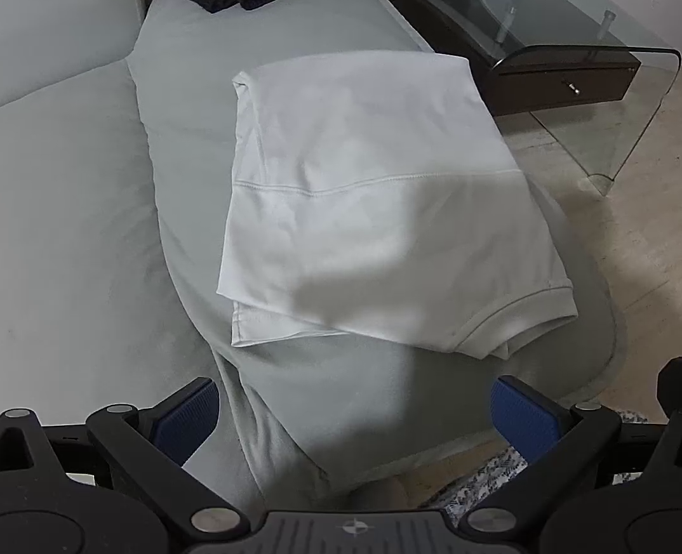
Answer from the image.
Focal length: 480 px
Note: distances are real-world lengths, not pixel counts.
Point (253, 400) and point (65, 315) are 0.175 m apart.
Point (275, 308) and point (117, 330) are 0.134 m apart.
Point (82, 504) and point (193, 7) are 0.634 m apart.
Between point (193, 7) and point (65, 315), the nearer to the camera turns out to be point (65, 315).
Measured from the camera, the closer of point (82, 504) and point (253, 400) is point (82, 504).
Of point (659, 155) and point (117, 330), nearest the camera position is point (117, 330).
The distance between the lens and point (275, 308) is 0.319 m.
